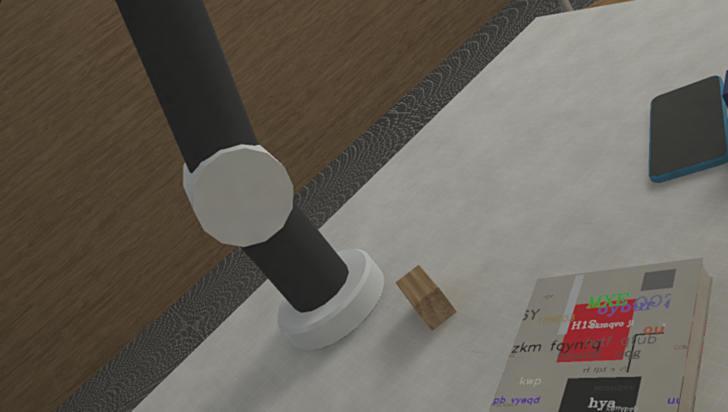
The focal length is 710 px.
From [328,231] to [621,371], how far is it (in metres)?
0.567

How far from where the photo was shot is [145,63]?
2.205 ft

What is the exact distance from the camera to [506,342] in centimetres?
60.9

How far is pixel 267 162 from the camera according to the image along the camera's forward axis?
0.694 meters

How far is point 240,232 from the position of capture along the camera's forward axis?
70.2cm

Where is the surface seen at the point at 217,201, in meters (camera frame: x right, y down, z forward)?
(-0.142, -0.005, 0.687)

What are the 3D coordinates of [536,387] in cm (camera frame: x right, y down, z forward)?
(12.6, 13.3, 52.1)

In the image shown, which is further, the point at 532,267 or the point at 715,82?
the point at 715,82

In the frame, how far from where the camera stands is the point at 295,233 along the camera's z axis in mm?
744

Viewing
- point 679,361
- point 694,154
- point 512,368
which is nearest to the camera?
point 679,361

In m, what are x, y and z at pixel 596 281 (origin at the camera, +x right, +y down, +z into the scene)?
(0.187, 0.060, 0.570)

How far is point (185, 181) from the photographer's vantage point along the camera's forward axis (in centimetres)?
76.0

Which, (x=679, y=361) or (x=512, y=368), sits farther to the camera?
(x=512, y=368)

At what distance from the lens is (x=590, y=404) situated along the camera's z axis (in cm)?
48.0

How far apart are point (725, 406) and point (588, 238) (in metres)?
0.229

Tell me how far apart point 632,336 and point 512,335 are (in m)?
0.126

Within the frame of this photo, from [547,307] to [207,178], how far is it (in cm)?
33.4

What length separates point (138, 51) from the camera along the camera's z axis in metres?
0.670

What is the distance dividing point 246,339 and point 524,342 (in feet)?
1.419

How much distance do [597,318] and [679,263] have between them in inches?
2.90

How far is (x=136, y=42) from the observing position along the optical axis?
26.21 inches

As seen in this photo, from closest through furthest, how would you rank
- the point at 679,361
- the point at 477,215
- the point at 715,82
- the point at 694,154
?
1. the point at 679,361
2. the point at 694,154
3. the point at 715,82
4. the point at 477,215
